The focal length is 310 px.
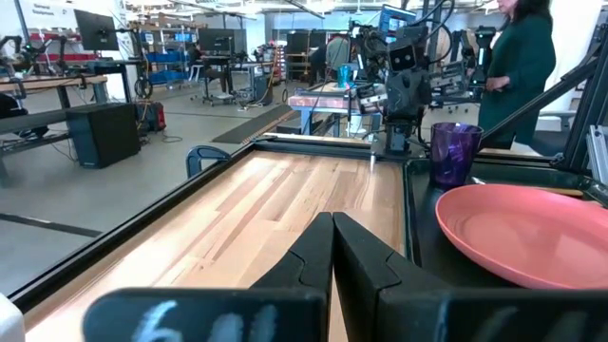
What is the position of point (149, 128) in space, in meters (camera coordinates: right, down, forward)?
(-2.079, -0.597, 4.072)

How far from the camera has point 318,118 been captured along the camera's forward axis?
7.262ft

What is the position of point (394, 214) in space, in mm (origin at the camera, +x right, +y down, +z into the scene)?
(144, 66, 500)

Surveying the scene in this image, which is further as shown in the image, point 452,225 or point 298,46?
point 298,46

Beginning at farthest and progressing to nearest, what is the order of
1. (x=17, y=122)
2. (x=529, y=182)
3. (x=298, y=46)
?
(x=298, y=46)
(x=17, y=122)
(x=529, y=182)

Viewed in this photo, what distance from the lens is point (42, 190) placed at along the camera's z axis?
102.26 inches

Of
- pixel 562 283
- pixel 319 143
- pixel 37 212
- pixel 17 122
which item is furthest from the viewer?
pixel 17 122

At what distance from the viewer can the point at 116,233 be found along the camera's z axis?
1.372ft

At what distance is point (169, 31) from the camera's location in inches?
192.82

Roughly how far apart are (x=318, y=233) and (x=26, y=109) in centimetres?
381.6

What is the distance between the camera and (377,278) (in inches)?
2.46

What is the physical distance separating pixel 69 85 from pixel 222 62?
2.477 m

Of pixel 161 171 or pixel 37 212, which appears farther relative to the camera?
pixel 161 171

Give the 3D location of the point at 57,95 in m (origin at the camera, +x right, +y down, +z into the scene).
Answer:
(-2.722, -0.856, 3.334)

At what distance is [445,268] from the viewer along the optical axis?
1.220 ft

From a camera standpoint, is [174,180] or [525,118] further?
[174,180]

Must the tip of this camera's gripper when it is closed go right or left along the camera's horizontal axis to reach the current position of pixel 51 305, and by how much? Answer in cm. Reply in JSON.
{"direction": "left", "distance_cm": 27.6}

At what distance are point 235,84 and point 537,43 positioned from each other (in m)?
4.902

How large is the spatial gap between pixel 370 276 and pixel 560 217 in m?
0.542

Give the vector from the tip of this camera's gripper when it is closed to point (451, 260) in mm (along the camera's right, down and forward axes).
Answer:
(174, 91, 276)

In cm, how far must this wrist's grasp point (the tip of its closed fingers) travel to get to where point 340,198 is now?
44.7

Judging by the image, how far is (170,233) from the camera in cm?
44.6

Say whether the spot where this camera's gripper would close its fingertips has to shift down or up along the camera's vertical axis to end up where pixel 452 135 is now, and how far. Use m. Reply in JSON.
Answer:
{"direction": "up", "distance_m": 0.090}

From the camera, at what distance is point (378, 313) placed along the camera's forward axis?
0.197 feet

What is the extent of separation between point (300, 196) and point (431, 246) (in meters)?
0.240

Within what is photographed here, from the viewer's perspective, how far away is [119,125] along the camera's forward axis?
3193 millimetres

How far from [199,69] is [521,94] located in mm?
4891
